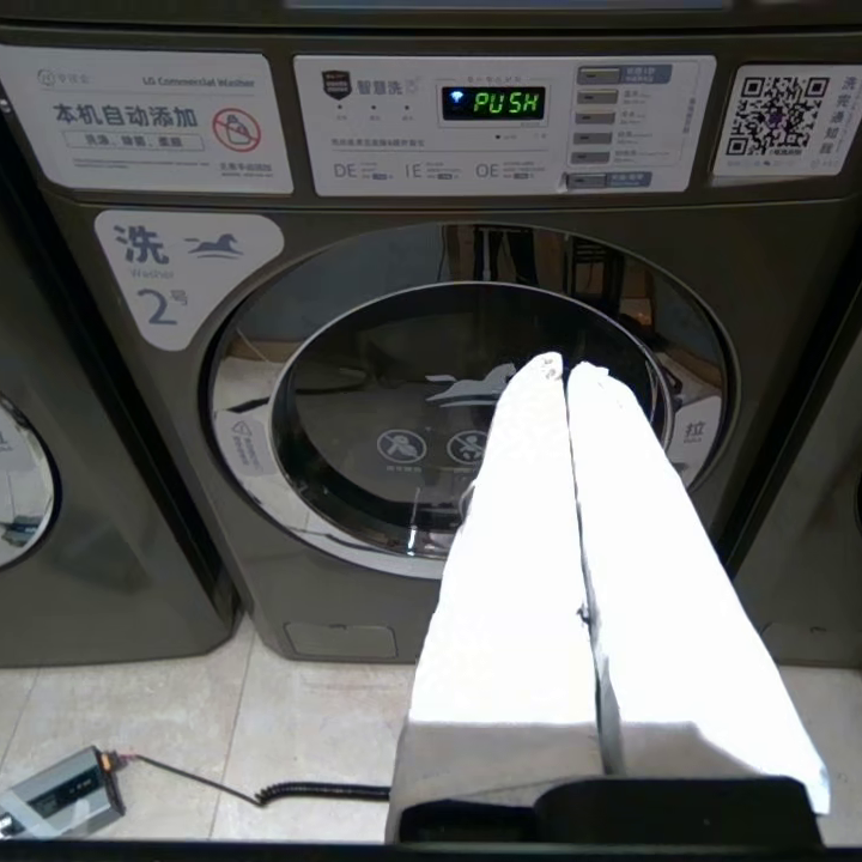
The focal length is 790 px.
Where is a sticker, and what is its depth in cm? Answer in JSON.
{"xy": [139, 120], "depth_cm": 54.1}
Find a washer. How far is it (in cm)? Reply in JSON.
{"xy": [493, 360], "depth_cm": 75.9}
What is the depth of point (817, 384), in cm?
82.9
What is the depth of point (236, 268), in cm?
64.1
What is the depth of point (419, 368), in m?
0.764
